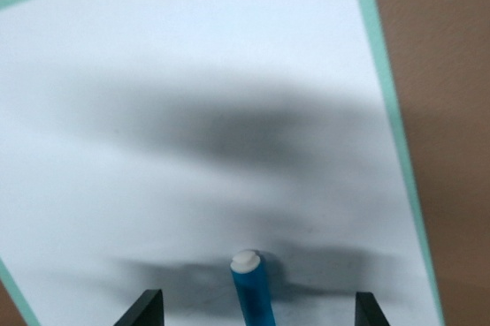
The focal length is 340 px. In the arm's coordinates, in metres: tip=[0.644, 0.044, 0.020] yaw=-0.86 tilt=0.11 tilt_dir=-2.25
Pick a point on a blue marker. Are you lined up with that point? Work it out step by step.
Blue marker: at (259, 318)
Spot straight below the gripper: (263, 293)
Error right in the picture ≈ -0.002 m
Error up in the picture ≈ -0.014 m
Picture right, in the arm's axes = (cos(yaw), sin(yaw)) = (cos(-0.86), sin(-0.86)) = (0.652, -0.758)
Picture up, in the arm's axes = (-sin(yaw), cos(yaw)) = (0.758, 0.652)
Move = error right · picture right + error up · picture up = -0.002 · (0.652, -0.758) + (-0.014) · (0.758, 0.652) = (-0.012, -0.008) m
Target = tip + move = (0.644, 0.044) + (-0.012, -0.008) = (0.632, 0.036) m
Distance to move = √((-0.012)² + (-0.008)²) = 0.014 m
Lined up (within 0.02 m)? 0.014 < 0.02, so yes
